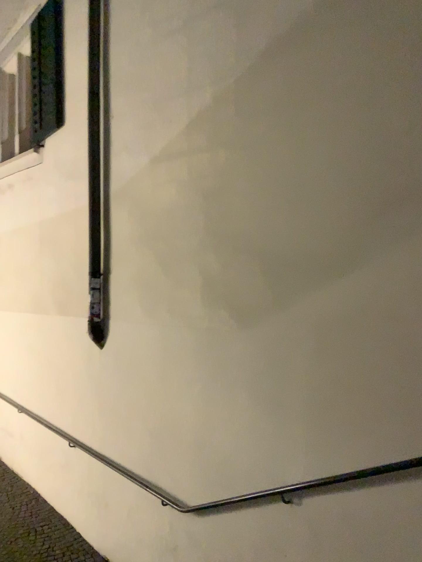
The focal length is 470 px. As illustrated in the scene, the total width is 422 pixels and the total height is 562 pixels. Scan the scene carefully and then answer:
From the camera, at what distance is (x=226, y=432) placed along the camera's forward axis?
273 centimetres

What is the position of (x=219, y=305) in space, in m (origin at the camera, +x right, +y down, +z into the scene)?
(0.06, 0.18, 2.77)

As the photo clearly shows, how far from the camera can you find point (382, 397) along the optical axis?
1975 millimetres

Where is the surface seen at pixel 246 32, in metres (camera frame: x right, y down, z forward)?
(0.20, -1.32, 2.56)

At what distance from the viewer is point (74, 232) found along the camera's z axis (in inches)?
183

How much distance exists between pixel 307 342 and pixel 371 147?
946 millimetres

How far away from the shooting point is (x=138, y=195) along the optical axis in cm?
349

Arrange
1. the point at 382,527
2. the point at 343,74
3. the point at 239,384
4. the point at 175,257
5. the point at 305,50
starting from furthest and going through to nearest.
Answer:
the point at 175,257, the point at 239,384, the point at 305,50, the point at 343,74, the point at 382,527

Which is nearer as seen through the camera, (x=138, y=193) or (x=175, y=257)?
(x=175, y=257)

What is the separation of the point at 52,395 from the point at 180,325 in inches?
94.3

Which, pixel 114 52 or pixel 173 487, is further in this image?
pixel 114 52

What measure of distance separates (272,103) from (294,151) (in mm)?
306

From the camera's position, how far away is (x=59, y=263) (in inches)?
184

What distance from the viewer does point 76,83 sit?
4352 mm

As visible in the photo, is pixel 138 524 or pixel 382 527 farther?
pixel 138 524

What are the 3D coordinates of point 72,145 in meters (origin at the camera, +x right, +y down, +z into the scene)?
(-1.34, -1.26, 4.55)

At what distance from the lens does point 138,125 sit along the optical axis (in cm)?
346

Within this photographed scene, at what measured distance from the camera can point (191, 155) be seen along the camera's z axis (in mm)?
2980

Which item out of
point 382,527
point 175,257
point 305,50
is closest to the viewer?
point 382,527

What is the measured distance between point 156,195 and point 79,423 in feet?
7.61

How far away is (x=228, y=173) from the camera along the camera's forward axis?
2707 mm

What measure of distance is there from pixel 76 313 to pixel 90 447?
1245mm

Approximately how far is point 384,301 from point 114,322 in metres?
2.39
